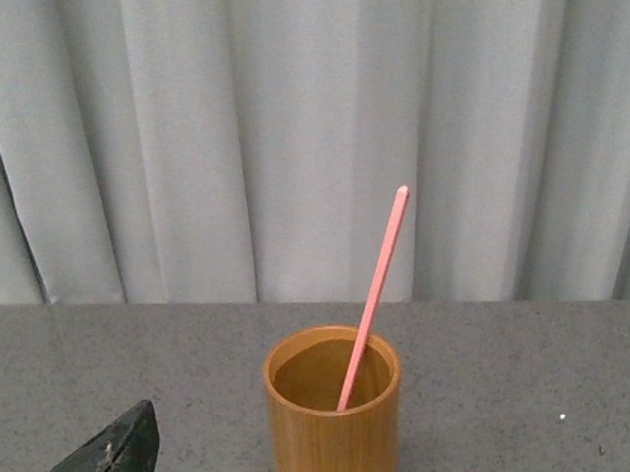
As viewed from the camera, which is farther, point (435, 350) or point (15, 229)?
point (15, 229)

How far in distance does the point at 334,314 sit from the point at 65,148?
0.993 ft

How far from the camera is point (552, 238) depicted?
2.144 feet

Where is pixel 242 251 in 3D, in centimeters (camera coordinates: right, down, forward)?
(-7.4, 1.7, 62.1)

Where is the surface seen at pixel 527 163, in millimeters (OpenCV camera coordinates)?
(205, -70, 577)

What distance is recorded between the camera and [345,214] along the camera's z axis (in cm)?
59.9

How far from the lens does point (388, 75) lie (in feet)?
1.77

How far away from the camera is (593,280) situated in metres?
0.64

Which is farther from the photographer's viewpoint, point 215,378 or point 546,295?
point 546,295

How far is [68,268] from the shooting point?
627mm

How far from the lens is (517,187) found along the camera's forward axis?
58.6 cm

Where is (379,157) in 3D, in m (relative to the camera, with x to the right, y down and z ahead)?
(0.061, -0.074, 0.571)

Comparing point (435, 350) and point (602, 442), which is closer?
point (602, 442)

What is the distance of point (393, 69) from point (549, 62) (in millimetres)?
147

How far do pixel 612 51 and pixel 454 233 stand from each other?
0.736 feet

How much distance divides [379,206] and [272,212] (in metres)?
0.11

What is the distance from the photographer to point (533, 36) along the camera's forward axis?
1.713ft

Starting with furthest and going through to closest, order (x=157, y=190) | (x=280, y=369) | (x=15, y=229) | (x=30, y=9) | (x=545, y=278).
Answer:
(x=545, y=278) → (x=15, y=229) → (x=157, y=190) → (x=30, y=9) → (x=280, y=369)

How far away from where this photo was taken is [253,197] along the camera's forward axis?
61.8cm

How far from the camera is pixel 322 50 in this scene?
1.754ft

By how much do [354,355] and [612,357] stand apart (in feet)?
1.03

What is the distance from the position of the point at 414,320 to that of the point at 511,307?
4.33 inches

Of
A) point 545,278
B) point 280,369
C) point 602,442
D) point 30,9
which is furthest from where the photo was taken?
point 545,278
